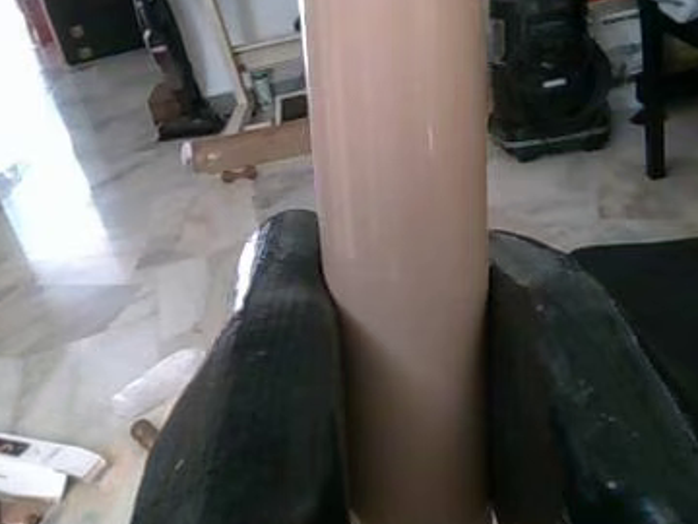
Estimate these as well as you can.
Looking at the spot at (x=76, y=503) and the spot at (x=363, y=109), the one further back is the spot at (x=76, y=503).
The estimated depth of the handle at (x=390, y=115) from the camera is 74 millimeters.
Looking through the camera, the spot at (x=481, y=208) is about 80 millimeters away.
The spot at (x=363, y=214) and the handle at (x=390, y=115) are 10 millimeters apart.
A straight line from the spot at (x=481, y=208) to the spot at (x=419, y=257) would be 9 millimeters long.
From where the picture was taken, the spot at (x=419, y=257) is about 76 millimeters away.
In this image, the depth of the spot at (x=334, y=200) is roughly 79 millimeters.
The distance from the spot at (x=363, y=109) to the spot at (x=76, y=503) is 1274 millimeters.
